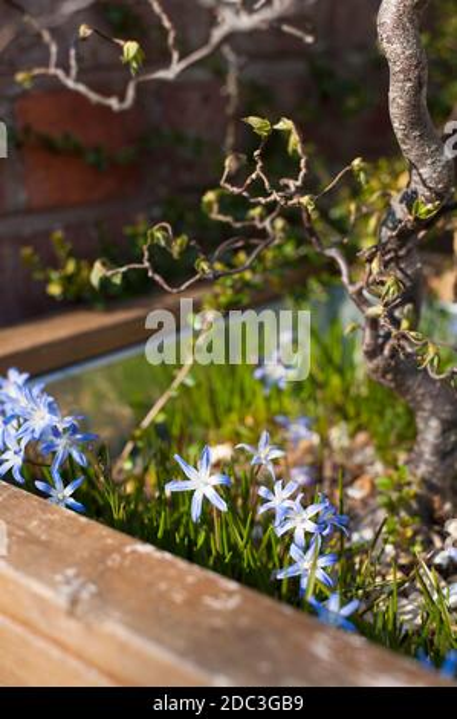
Query: Looking at the blue star-shaped flower at (200,484), how wide is it, in centimetres? Answer in a sentence.
Result: I'd say 3.3 cm.
